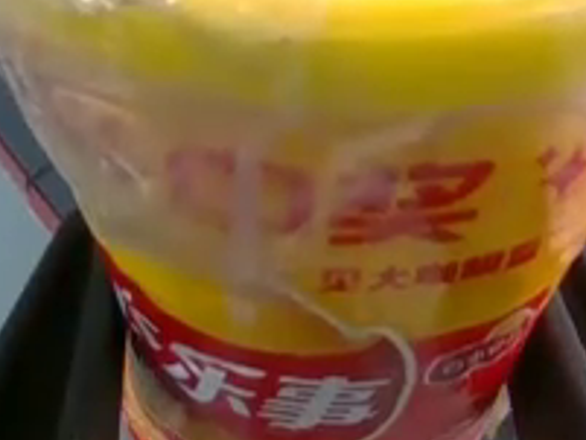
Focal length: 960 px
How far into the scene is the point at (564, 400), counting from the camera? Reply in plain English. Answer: The depth of the point at (564, 400) is 9.7 centimetres.
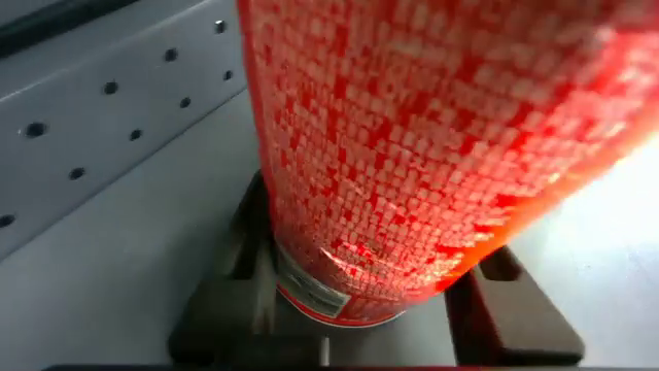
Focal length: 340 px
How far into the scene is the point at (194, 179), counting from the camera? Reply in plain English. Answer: The depth of the point at (194, 179) is 15.7 centimetres.
